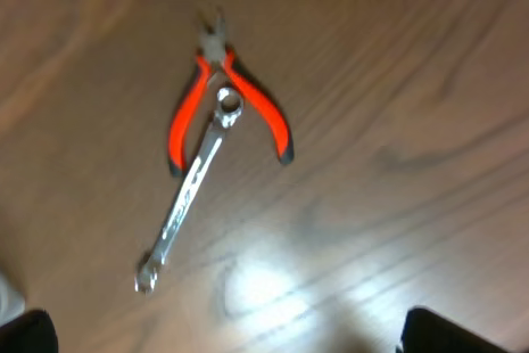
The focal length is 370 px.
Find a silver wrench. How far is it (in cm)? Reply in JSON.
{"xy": [229, 107], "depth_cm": 25.1}
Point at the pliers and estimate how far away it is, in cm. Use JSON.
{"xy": [216, 58], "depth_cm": 24.3}
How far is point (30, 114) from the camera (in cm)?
26.8
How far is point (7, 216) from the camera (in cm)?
29.4
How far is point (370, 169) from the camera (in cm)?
25.3
